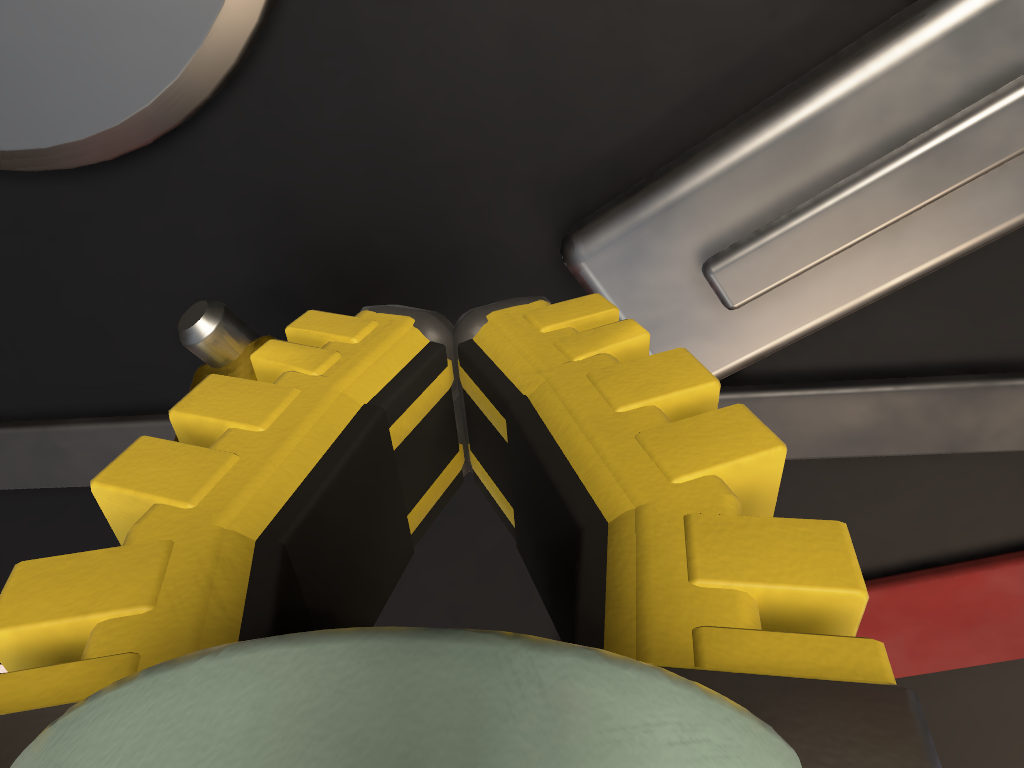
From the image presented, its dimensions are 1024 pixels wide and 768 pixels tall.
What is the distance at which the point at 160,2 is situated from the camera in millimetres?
221

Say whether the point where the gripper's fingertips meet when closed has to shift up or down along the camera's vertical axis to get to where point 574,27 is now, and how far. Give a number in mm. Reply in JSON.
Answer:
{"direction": "up", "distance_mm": 117}

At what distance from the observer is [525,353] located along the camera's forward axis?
101 mm

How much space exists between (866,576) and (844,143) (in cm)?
23.2

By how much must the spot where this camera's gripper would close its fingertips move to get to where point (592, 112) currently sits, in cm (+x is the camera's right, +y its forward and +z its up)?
(3.5, 12.8, 9.6)

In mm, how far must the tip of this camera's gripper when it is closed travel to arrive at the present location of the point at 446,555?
273

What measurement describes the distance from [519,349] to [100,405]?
0.979 ft

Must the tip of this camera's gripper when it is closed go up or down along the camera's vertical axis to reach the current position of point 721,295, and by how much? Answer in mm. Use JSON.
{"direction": "up", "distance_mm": 36}

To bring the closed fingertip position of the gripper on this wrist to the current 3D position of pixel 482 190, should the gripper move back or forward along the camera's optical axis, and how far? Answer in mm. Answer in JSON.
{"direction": "forward", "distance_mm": 146}

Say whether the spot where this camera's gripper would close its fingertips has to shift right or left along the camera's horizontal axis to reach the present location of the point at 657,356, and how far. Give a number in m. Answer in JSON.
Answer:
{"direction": "right", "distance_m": 0.027}

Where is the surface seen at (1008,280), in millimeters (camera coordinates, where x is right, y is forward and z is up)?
(183, 271, 38)

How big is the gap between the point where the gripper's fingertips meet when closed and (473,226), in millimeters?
167

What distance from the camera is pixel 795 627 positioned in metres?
0.069

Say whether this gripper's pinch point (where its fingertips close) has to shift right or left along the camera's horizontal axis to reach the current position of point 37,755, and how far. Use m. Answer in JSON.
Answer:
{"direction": "left", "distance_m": 0.022}

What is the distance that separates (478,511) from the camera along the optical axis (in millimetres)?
357

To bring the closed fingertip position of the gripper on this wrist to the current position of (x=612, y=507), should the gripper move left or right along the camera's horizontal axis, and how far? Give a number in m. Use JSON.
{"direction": "right", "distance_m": 0.019}

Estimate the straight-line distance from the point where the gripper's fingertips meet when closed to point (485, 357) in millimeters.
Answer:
16

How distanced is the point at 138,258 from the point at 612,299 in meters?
0.186

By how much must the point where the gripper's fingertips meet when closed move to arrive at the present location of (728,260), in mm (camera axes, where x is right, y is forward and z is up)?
(80, 127, 46)

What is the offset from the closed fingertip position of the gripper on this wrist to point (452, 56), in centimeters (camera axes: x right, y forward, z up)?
(-1.1, 12.0, 11.2)
